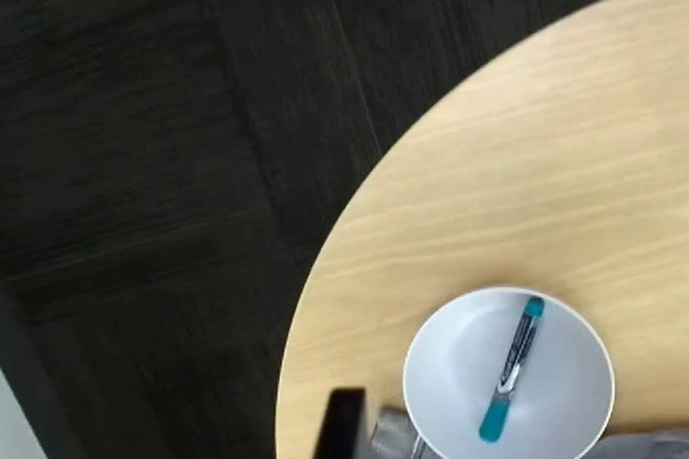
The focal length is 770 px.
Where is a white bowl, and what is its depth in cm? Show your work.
Pixel: (460, 342)
Opposite edges: (403, 383), (614, 383)
Size in pixels = 614 - 403 = 211 px
Physical size ~ 17.3 cm
Distance from the camera = focal length * physical size / size in pixels = 770 * 17.3 / 211 = 63.1 cm
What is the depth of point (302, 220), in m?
1.416
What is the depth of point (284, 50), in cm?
131.7
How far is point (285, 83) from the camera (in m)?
1.337
